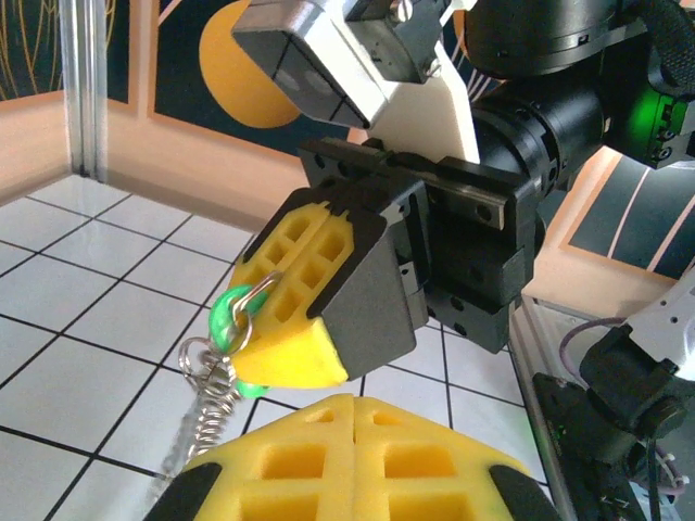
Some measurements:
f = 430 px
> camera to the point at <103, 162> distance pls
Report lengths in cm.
It's roughly 72.4 cm from the lens.
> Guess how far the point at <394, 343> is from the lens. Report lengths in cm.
It's roughly 15.9 cm from the lens.
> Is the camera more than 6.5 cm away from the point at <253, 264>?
yes
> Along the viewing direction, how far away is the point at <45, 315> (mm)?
Estimated at 422 mm.
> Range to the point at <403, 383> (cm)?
Depth: 48.5 cm.
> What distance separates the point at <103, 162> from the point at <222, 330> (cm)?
Just about 72.0 cm.
